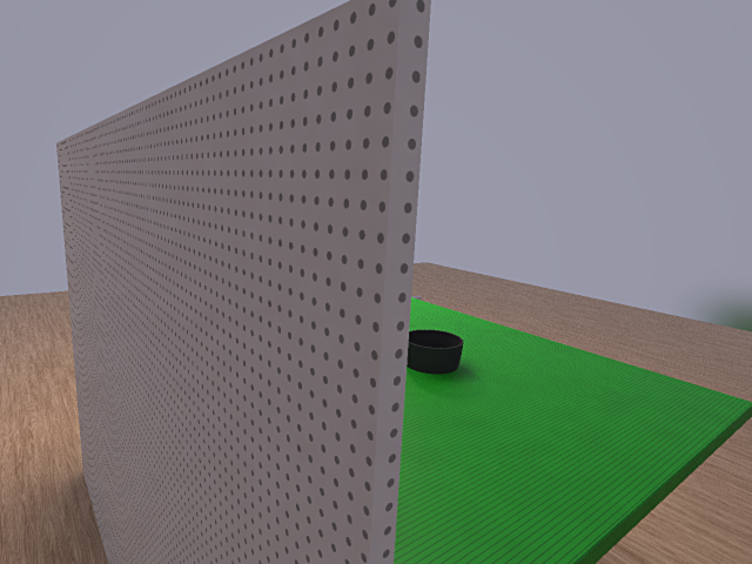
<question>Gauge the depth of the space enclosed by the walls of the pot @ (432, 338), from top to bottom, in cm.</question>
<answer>5.9</answer>
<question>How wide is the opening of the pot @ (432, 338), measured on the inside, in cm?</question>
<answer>13.0</answer>
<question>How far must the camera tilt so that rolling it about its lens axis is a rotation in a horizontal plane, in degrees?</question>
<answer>79</answer>
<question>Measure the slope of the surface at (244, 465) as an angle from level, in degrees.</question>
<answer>90</answer>
